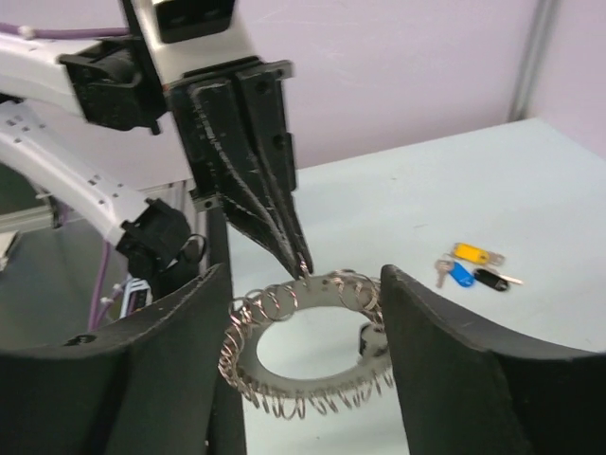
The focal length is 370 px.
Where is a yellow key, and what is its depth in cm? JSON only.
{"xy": [466, 251], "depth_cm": 54.1}
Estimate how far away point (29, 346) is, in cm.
52.8
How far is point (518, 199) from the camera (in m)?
0.623
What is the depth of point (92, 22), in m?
0.588
